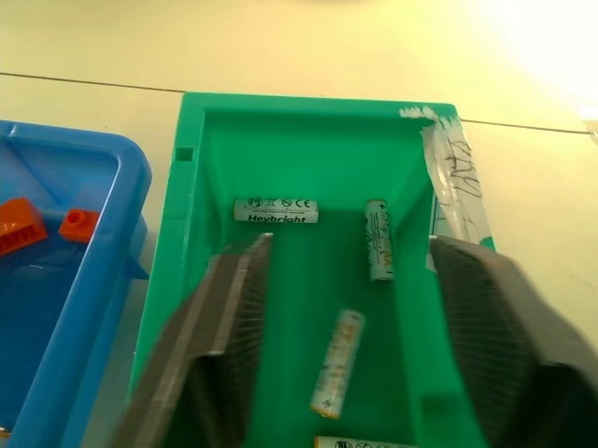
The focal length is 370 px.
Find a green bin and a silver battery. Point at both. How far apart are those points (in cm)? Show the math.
Green bin: at (220, 131), depth ≈ 16.3 cm
Silver battery: at (377, 209), depth ≈ 22.0 cm
Offset in the image plane ≈ 8.8 cm
Depth offset = 22.0 − 16.3 = 5.7 cm
Total distance = √(offset in the image plane² + depth offset²) = √(8.8² + 5.7²) = 10.5 cm
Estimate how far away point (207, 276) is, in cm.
7.1
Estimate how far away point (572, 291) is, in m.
0.231
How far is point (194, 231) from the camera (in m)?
0.141
